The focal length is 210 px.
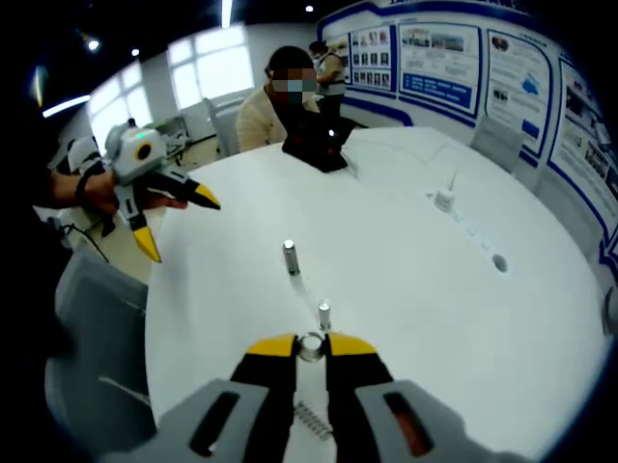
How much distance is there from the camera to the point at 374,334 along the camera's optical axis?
20.8cm

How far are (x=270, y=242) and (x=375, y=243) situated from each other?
164 millimetres

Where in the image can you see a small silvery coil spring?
(313, 421)

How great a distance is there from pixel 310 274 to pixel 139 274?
5.709ft

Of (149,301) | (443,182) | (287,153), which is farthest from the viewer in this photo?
(287,153)

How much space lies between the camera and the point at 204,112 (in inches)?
121.82

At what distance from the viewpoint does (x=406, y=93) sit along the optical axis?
6.089 feet

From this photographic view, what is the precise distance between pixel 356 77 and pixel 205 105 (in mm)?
2923

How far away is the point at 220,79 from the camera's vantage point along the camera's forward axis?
8.979 feet

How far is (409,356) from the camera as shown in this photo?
0.182 m

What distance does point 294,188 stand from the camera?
16.77 inches

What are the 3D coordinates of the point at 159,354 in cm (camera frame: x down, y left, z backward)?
(16.0, 21.1, -18.6)

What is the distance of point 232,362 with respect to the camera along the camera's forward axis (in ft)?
0.626

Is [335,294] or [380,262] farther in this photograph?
[380,262]

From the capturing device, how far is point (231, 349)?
0.202 meters

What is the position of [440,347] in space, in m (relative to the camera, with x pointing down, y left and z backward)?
(0.130, -0.154, -0.181)

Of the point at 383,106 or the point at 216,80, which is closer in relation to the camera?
the point at 383,106

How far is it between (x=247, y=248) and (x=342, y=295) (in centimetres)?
16.6
